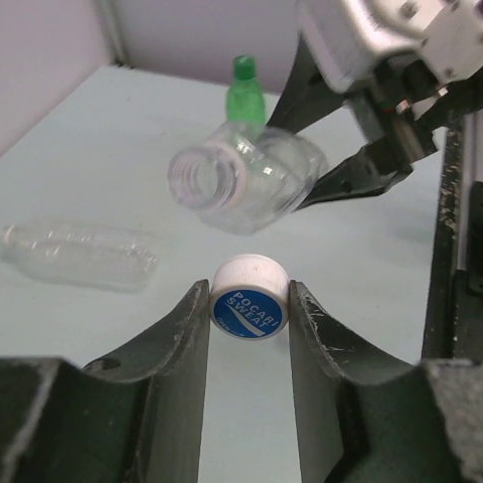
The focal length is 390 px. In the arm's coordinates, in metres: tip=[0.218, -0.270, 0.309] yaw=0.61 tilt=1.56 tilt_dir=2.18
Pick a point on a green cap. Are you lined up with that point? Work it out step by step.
Green cap: at (245, 69)
Going straight down, the gripper lands at: (251, 291)
Gap right in the picture ≈ -0.018 m
Gap up in the picture ≈ 0.425 m
Picture right, in the arm's axes = (cos(yaw), sin(yaw)) = (cos(0.61), sin(0.61)) = (0.820, 0.573)
Picture up, in the arm's axes = (-sin(yaw), cos(yaw)) = (-0.573, 0.820)
Move = gap right · picture right + gap up · picture up = -0.018 · (0.820, 0.573) + 0.425 · (-0.573, 0.820) = (-0.258, 0.338) m
New position = tip + move = (0.218, -0.270) + (-0.258, 0.338) = (-0.040, 0.068) m
Distance to move = √((-0.258)² + 0.338²) = 0.425 m
Lined up (within 0.02 m)? 0.425 ≥ 0.02, so no
